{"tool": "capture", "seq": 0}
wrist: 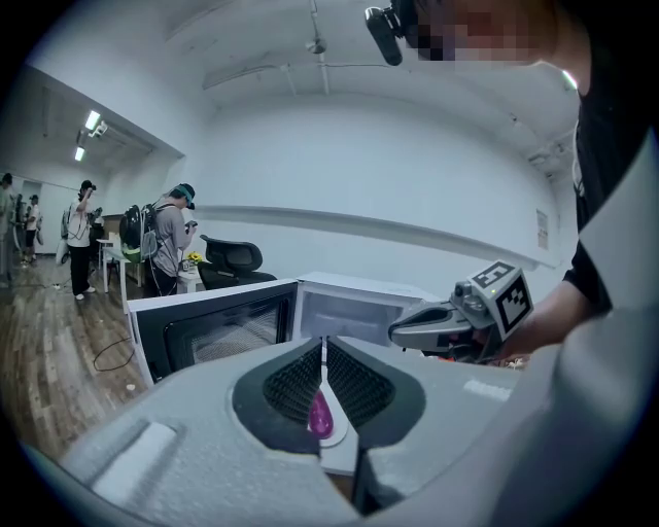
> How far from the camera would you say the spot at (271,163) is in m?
1.43 metres
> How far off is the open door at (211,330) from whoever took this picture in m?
0.19 metres
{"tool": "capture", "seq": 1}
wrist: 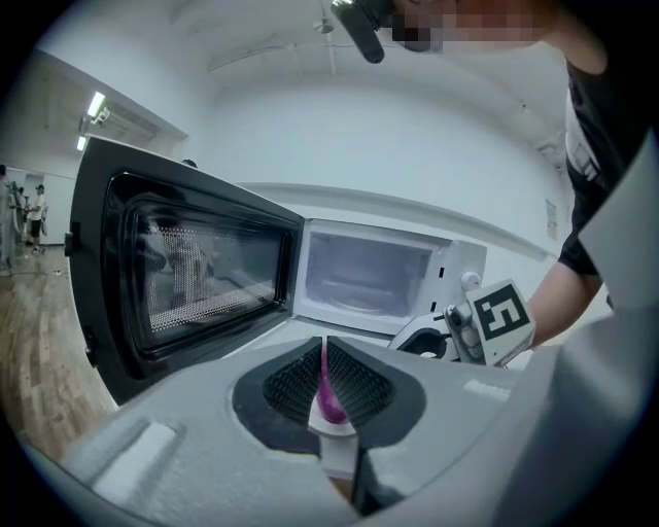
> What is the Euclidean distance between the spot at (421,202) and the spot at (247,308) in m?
1.47 metres
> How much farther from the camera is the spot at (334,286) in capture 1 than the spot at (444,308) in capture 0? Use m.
0.41 metres
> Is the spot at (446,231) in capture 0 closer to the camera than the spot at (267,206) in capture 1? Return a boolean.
false
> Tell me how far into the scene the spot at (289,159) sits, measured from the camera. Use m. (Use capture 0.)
1.41 metres
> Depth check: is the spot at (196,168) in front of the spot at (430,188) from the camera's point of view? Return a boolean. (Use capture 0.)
false
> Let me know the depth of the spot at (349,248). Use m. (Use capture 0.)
1.47 metres
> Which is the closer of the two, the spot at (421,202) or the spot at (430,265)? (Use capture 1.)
the spot at (430,265)
